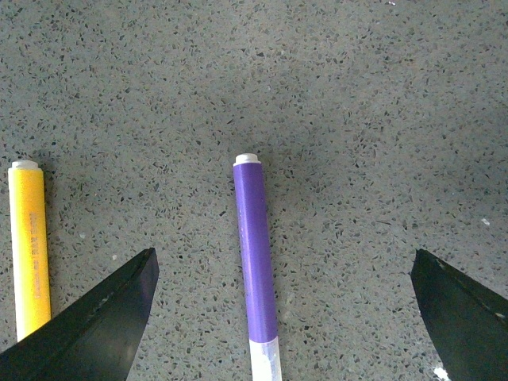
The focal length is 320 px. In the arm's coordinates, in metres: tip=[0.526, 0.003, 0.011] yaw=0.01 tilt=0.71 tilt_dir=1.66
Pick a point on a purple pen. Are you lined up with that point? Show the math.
Purple pen: at (255, 257)
Going straight down, the gripper lands at: (276, 258)
Error right in the image ≈ -0.010 m
Error up in the image ≈ 0.000 m
Image right, in the arm's axes = (cos(yaw), sin(yaw)) = (cos(0.01), sin(0.01)) = (1.000, 0.010)
Image up, in the arm's axes = (-sin(yaw), cos(yaw)) = (-0.010, 1.000)
Move = error right * image right + error up * image up = -0.010 * (1.000, 0.010) + 0.000 * (-0.010, 1.000) = (-0.010, 0.000) m
Goal = tip + move = (0.526, 0.003) + (-0.010, 0.000) = (0.516, 0.003) m
Length of the move = sqrt((-0.010)^2 + 0.000^2) = 0.010 m
Lined up (within 0.02 m)? 0.010 < 0.02, so yes
